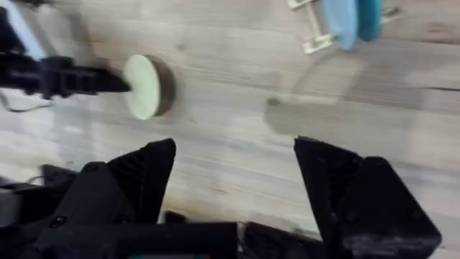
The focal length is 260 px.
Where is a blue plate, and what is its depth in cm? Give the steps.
Pixel: (371, 24)
Edges: (359, 20), (380, 20)
Size in the image = 380 − 359 = 21 px
True size ≈ 2.2 cm
Distance from the camera = focal length × true size ÷ size in the image = 260 × 2.2 ÷ 21 = 27.2 cm
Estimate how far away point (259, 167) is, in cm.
46.0
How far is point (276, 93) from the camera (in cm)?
42.6
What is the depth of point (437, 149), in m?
0.372
